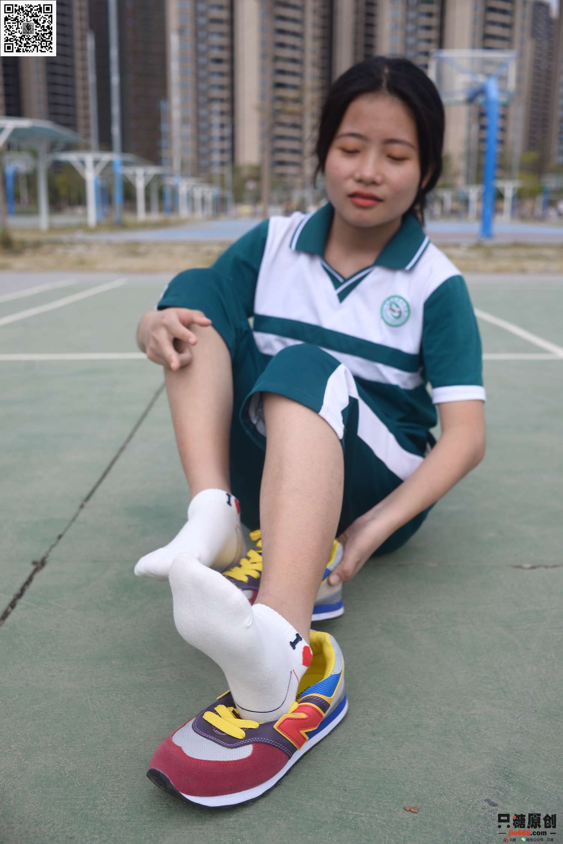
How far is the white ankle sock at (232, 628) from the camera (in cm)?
87.2
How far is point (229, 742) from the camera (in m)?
0.83
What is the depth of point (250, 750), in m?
0.83
